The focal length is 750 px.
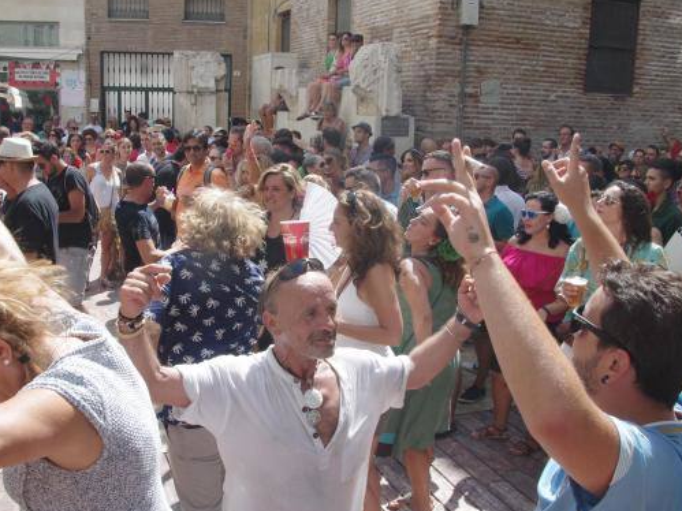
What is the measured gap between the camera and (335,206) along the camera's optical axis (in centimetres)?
379

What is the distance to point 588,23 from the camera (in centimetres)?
1292

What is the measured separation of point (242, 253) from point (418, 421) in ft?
4.11

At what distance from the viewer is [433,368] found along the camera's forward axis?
8.46 feet

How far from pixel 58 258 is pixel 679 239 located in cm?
454

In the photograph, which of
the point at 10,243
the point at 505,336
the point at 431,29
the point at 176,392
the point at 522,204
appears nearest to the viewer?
the point at 505,336

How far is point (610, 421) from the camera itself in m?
1.42

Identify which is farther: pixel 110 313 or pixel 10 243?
pixel 110 313

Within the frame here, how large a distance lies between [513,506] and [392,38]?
33.9 feet

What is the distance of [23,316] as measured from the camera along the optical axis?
5.54 ft

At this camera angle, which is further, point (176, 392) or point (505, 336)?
point (176, 392)

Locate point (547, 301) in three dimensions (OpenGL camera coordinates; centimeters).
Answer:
(135, -30, -499)

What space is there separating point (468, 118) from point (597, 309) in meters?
11.0

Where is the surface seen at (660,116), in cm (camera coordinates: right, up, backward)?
(579, 252, -1390)

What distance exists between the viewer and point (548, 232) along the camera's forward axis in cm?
506

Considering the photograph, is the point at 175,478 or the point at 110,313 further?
the point at 110,313

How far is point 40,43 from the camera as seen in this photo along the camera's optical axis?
2379 centimetres

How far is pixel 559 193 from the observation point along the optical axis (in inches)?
102

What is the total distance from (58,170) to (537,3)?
29.5ft

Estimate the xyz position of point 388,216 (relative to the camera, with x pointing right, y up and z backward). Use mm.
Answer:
(215, 177, -3407)

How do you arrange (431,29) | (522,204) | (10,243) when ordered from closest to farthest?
(10,243)
(522,204)
(431,29)

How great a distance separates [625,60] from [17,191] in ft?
37.4

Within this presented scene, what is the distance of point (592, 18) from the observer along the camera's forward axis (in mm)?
13054
